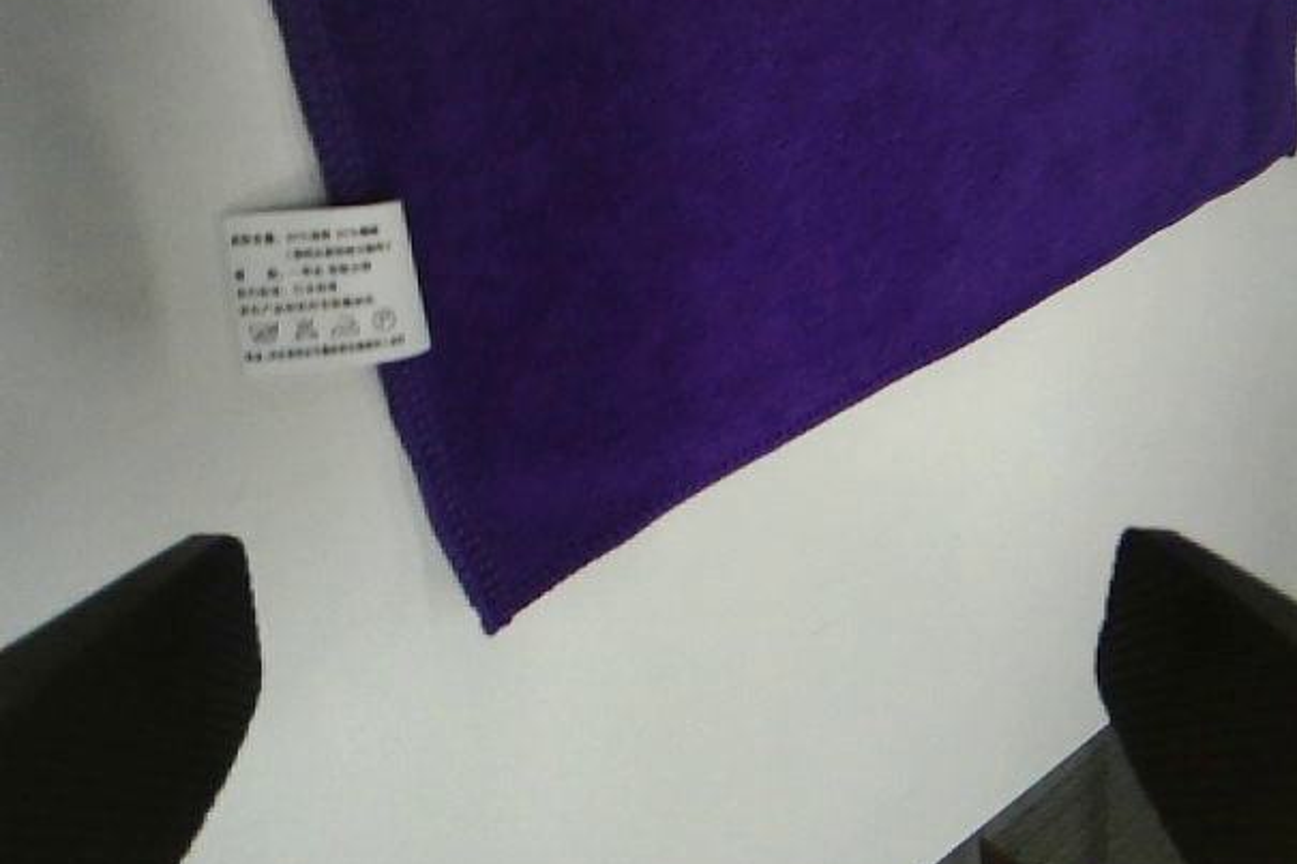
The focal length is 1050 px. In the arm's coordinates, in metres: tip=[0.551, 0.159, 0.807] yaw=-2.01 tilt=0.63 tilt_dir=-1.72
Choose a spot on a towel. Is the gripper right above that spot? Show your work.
Towel: pixel (736, 140)
Going straight down, the gripper lands at: (418, 438)
Error right in the image ≈ 0.071 m
Error up in the image ≈ 0.050 m
Image right, in the arm's axes = (cos(yaw), sin(yaw)) = (cos(-2.01), sin(-2.01)) = (-0.425, -0.905)
Image up, in the arm's axes = (-sin(yaw), cos(yaw)) = (0.905, -0.425)
Move = error right × image right + error up × image up = 0.071 × (-0.425, -0.905) + 0.050 × (0.905, -0.425) = (0.015, -0.086) m
Goal = tip + move = (0.551, 0.159) + (0.015, -0.086) = (0.566, 0.073) m
Length of the move = √(0.015² + (-0.086)²) = 0.087 m
Lined up (within 0.02 m)? 0.087 ≥ 0.02, so no
